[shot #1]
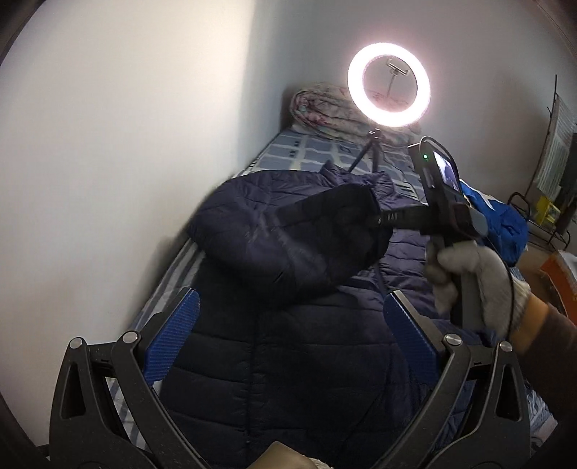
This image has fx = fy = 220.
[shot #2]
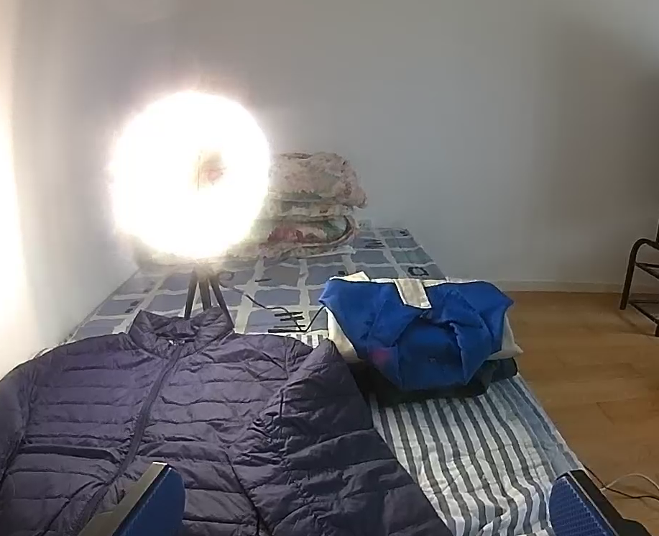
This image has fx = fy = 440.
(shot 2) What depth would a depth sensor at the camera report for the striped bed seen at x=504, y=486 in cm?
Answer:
49.9 centimeters or so.
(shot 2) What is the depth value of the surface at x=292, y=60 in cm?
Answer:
Somewhere near 178.0 centimeters.
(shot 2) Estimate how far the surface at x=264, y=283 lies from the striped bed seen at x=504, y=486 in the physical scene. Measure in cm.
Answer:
Just about 82.9 centimeters.
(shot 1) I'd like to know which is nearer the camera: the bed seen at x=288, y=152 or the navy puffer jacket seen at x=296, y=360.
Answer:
Should be the navy puffer jacket.
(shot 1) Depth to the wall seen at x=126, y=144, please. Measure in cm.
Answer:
Estimated at 19.8 centimeters.
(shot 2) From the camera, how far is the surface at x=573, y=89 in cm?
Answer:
About 177.9 centimeters.
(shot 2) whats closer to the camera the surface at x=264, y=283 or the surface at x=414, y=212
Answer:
It's the surface at x=264, y=283.
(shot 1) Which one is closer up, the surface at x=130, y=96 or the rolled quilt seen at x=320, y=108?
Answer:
The surface at x=130, y=96 is the nearer one.
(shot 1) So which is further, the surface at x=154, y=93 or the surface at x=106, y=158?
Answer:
Farther: the surface at x=154, y=93
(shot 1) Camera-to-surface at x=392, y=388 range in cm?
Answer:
17.9 centimeters, roughly.
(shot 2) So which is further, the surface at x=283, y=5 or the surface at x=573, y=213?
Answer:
I'd go with the surface at x=573, y=213.
